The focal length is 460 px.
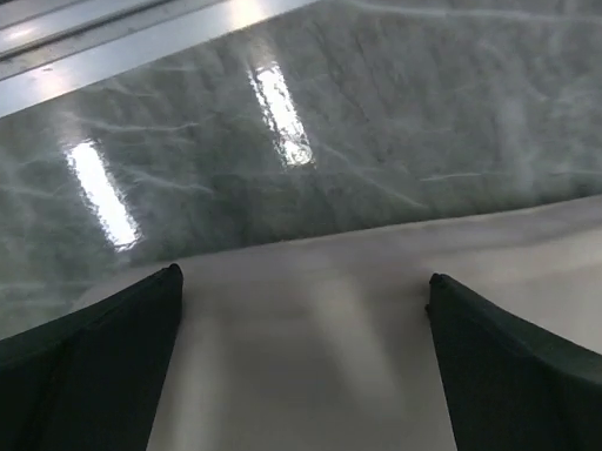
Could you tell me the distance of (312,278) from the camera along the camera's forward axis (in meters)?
0.160

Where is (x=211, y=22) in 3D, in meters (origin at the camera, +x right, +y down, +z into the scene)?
(-0.038, -0.086, 0.197)

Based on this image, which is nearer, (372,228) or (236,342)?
(236,342)

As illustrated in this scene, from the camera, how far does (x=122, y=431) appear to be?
0.110 metres

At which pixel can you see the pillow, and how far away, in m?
(302, 401), 0.148 m

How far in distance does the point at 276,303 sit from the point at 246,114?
0.302 ft

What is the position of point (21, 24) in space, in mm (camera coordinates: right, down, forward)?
(-112, -81, 189)

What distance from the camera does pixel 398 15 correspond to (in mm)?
205

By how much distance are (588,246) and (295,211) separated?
12.5 centimetres

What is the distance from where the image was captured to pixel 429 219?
22.4cm

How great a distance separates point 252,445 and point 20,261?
131mm

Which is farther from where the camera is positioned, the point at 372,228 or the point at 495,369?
the point at 372,228

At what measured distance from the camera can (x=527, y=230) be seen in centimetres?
18.8

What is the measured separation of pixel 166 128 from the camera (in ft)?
0.659

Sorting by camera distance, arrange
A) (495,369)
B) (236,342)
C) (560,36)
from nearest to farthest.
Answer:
(495,369)
(236,342)
(560,36)

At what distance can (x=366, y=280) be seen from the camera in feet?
0.523

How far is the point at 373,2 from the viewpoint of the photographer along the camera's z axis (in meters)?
0.204

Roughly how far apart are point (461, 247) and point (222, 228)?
104 millimetres
